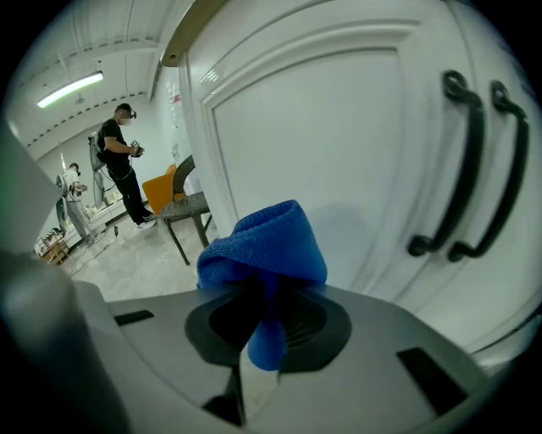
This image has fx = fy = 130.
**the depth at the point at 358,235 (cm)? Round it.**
10cm.

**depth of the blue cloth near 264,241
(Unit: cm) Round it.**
8cm.

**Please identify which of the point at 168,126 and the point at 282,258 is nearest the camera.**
The point at 282,258.

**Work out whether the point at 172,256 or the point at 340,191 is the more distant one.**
The point at 172,256.

